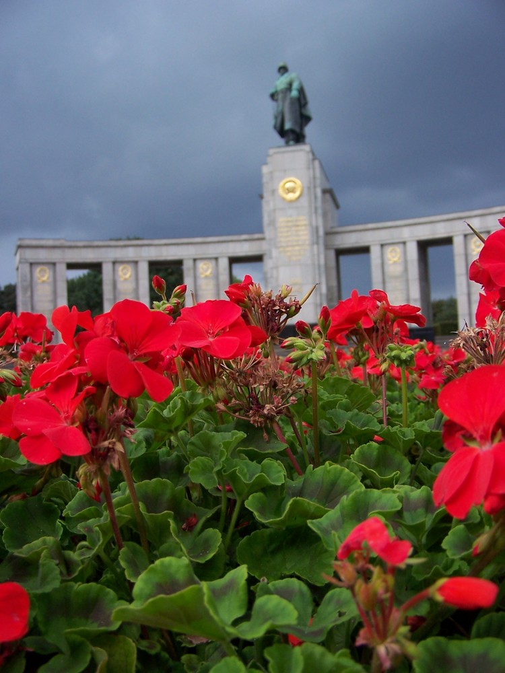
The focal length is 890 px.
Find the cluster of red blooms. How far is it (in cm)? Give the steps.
Position in the image: (382, 590)
Endpoints: (337, 558), (489, 606)
Size in the image = sqrt((489 - 337)^2 + (606 - 558)^2) = 159 px
Physical size: about 6.6 cm
Depth = focal length * physical size / size in the image = 890 * 6.6 / 159 = 36.9 cm
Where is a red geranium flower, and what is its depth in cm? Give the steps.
Position in the image: (131, 350)
Endpoints: (130, 300), (134, 396)
Size in the image = sqrt((134 - 130)^2 + (396 - 300)^2) = 96 px
Physical size: about 5.1 cm
Depth = focal length * physical size / size in the image = 890 * 5.1 / 96 = 47.3 cm
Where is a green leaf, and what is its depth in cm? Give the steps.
Position in the image: (184, 600)
Endpoints: (116, 610), (242, 604)
Size in the image = sqrt((242 - 116)^2 + (610 - 604)^2) = 126 px
Physical size: about 5.8 cm
Depth = focal length * physical size / size in the image = 890 * 5.8 / 126 = 41.0 cm
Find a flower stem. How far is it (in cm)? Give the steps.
Position in the image: (135, 501)
Endpoints: (121, 451), (148, 557)
Size in the image = sqrt((148 - 121)^2 + (557 - 451)^2) = 109 px
Physical size: about 6.1 cm
Depth = focal length * physical size / size in the image = 890 * 6.1 / 109 = 49.8 cm
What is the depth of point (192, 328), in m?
0.561
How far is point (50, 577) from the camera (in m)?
0.478
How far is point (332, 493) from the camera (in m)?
0.543
